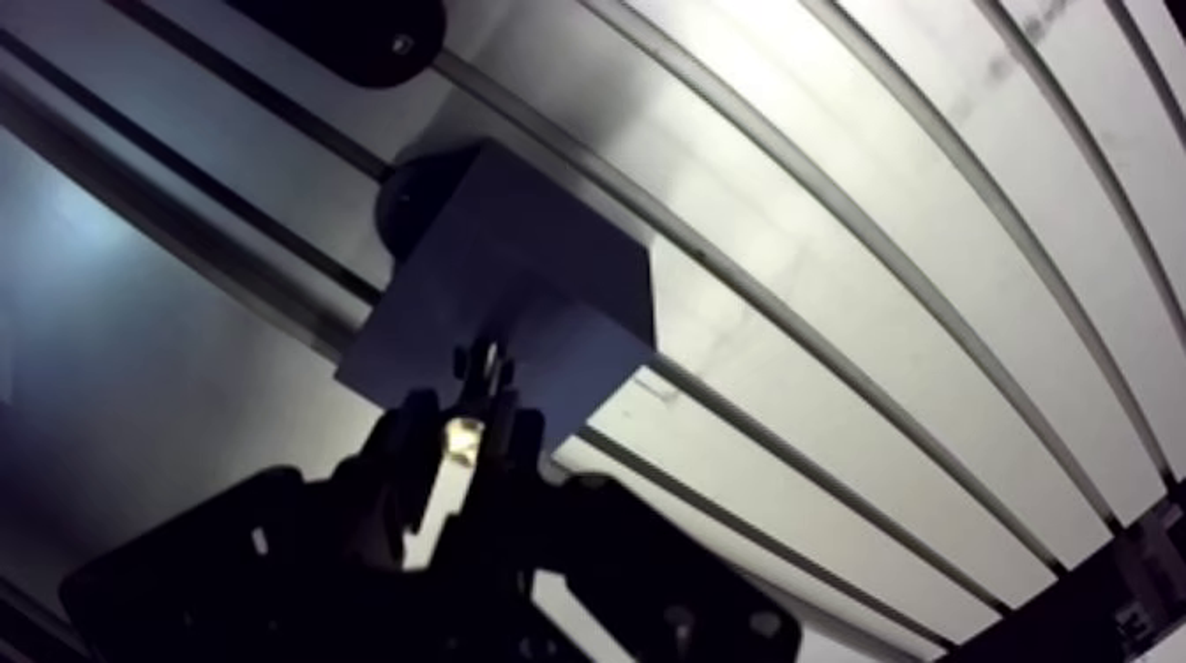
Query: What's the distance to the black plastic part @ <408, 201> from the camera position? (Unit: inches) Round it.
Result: 9 inches
